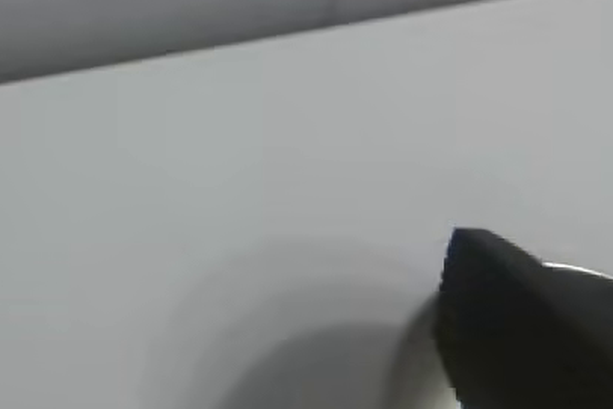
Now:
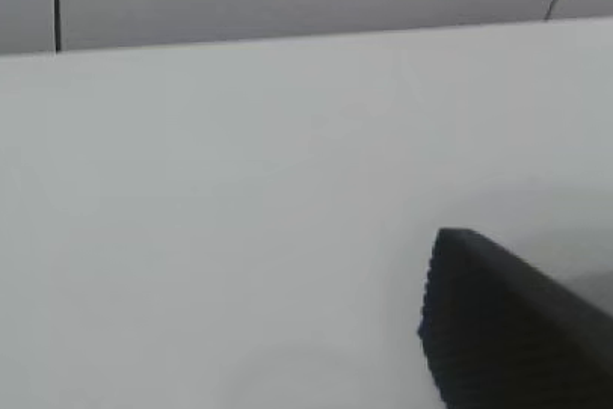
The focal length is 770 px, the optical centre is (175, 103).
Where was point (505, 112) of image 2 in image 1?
[232, 153]
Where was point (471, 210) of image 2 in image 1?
[189, 267]
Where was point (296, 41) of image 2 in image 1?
[59, 76]
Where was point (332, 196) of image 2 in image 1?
[76, 264]
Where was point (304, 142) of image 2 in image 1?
[56, 203]
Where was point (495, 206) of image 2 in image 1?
[209, 260]
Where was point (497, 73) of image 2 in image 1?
[234, 106]
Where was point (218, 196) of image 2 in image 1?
out of view
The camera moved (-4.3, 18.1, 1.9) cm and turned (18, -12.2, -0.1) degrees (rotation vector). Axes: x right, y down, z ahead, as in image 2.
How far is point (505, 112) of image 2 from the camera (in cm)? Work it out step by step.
Same point in image 1: (232, 153)
Lens distortion: small
Corrected for the turn = (232, 153) rotated by (-18, 12.2, 0.1) degrees = (414, 419)
Shift in y = 419 - 112 = 307 px
Pixels from centre = 419 - 103 = 316 px
Depth = (focal length * move down - pixels from centre * move ahead) / shift = (770 * 18.1 - 316 * 1.9) / 307 = (13937 - 600.4) / 307 = 13336.6 / 307 = 43.4 cm
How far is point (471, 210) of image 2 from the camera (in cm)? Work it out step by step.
Same point in image 1: (189, 267)
Lens distortion: small
Corrected for the turn = (189, 267) rotated by (-18, 12.2, 0.1) degrees = (370, 559)
Shift in y = 559 - 210 = 349 px
Pixels from centre = 559 - 103 = 456 px
Depth = (focal length * move down - pixels from centre * move ahead) / shift = (770 * 18.1 - 456 * 1.9) / 349 = (13937 - 866.4) / 349 = 13070.6 / 349 = 37.5 cm
